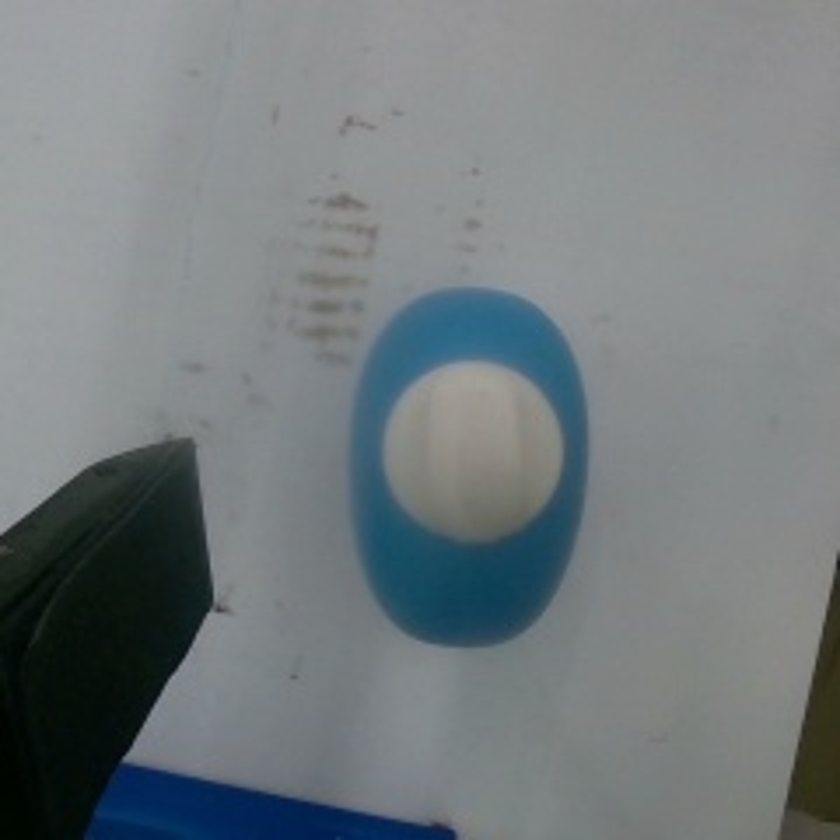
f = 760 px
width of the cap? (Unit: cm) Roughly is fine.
~3 centimeters
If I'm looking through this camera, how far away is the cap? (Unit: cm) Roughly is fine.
~13 centimeters
